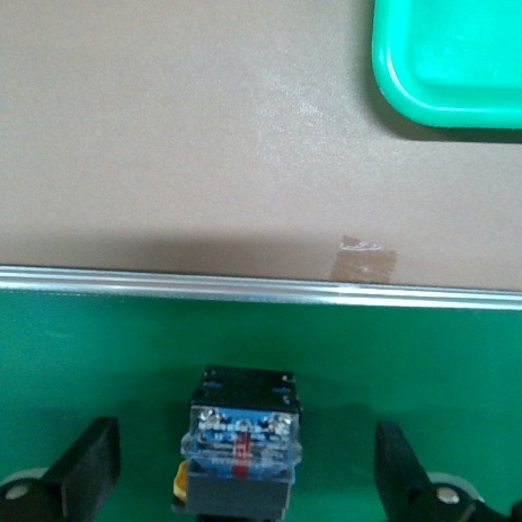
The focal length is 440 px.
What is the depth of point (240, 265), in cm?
22.2
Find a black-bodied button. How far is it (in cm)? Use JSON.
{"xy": [242, 444], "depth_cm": 12.7}
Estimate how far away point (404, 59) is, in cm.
18.7
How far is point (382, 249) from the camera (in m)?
0.220
